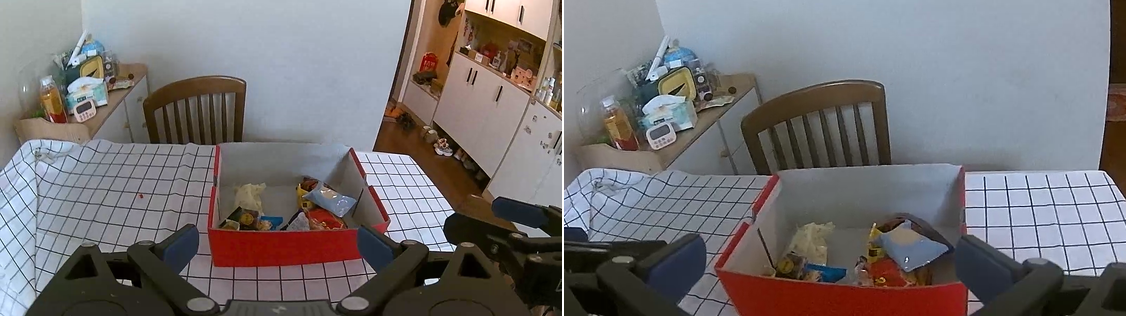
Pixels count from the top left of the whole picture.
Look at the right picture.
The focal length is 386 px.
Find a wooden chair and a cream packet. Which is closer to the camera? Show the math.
Wooden chair: pixel (820, 127), depth ≈ 125.6 cm
Cream packet: pixel (812, 238), depth ≈ 53.2 cm
Comparison: 53.2 < 125.6
Closer to the camera: cream packet
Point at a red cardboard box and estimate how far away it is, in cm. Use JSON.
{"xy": [850, 306], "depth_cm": 37.6}
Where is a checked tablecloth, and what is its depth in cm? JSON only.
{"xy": [1047, 210], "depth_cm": 53.0}
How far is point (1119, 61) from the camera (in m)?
2.357
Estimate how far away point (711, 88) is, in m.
1.337
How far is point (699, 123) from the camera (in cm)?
111.8
